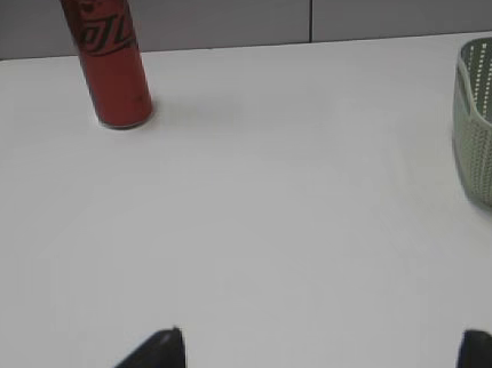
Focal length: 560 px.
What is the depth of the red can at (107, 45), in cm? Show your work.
Real size ≈ 5.2 cm
Endpoints: (78, 55), (136, 37)
Size in pixels = sqrt((136 - 78)^2 + (55 - 37)^2) = 61 px
Depth = focal length * real size / size in pixels = 560 * 5.2 / 61 = 47.7 cm
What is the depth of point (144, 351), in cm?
10.4
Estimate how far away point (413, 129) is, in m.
0.56
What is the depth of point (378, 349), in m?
0.38
